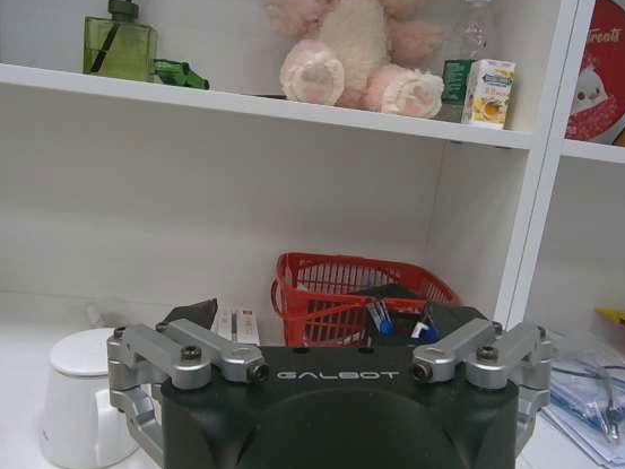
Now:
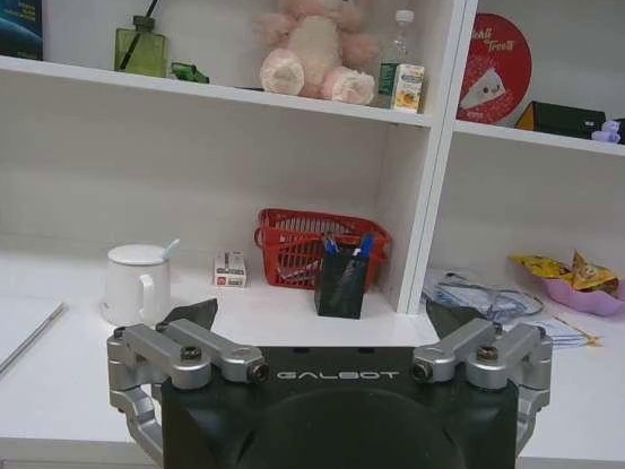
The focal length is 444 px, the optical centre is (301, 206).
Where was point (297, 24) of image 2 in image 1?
[330, 7]
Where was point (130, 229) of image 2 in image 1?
[109, 280]
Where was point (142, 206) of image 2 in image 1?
[125, 250]
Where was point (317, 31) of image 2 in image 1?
[358, 16]
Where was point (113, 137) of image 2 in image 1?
[86, 161]
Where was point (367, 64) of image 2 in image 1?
[427, 62]
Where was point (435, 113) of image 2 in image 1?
[535, 129]
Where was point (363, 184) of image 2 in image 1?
[411, 220]
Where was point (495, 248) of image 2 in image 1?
[579, 298]
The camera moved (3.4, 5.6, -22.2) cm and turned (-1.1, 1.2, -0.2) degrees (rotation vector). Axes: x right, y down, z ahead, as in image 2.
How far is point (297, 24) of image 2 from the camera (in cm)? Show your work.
In image 1: (330, 7)
Lens distortion: small
Corrected for the turn = (330, 7) rotated by (1.1, -1.2, 0.2) degrees = (322, -3)
Shift in y = -3 - 24 = -27 px
Pixels from centre = -3 - 206 = -209 px
Depth = (focal length * move down - pixels from centre * move ahead) / shift = (444 * 5.6 - (-209) * (-22.2)) / (-27) = (2486.4 - 4639.8) / (-27) = -2153.4 / (-27) = 79.8 cm
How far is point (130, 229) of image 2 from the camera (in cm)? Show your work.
In image 1: (109, 280)
Lens distortion: small
Corrected for the turn = (109, 280) rotated by (1.1, -1.2, 0.2) degrees = (98, 271)
Shift in y = 271 - 229 = 42 px
Pixels from centre = 271 - 206 = 65 px
Depth = (focal length * move down - pixels from centre * move ahead) / shift = (444 * 5.6 - 65 * (-22.2)) / 42 = (2486.4 - (-1443)) / 42 = 3929.4 / 42 = 93.6 cm
